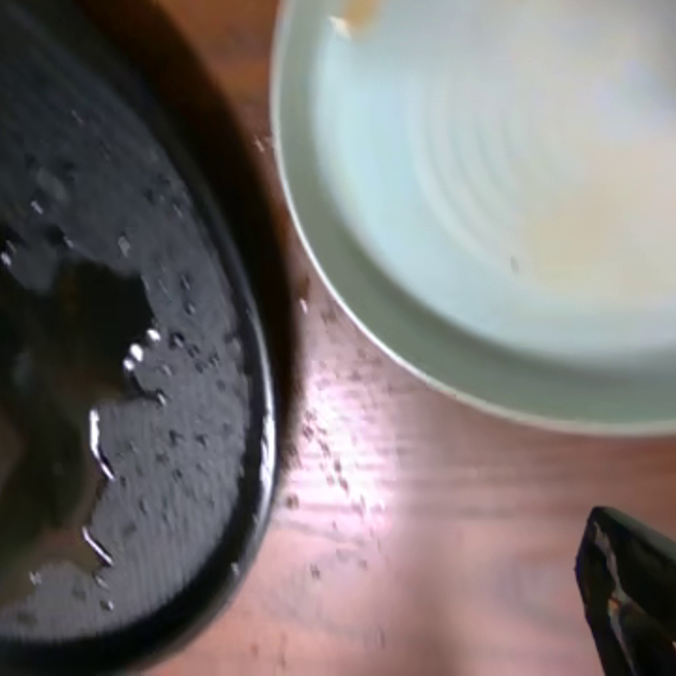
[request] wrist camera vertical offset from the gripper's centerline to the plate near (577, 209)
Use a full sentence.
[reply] Seen from the wrist camera, the plate near (577, 209) sits off the gripper axis vertically, at 2.9 cm up.
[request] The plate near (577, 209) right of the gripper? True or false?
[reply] true
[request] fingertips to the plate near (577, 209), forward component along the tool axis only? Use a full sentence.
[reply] The axial distance from the jaws to the plate near (577, 209) is 11.3 cm.
